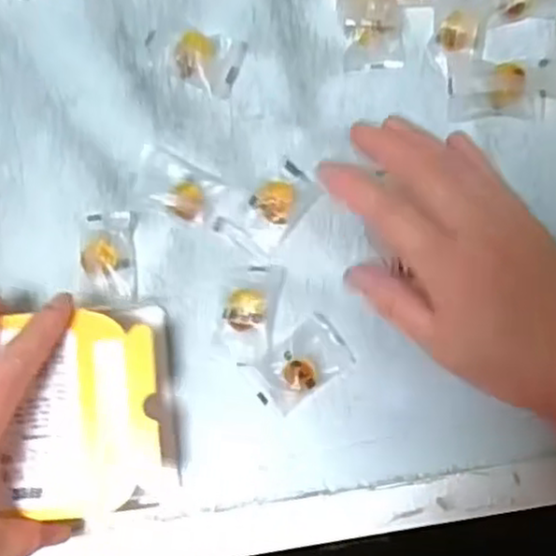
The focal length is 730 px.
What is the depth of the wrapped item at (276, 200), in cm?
40.3
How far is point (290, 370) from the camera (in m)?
0.387
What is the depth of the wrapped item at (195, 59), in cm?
41.8
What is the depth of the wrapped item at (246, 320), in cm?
39.8
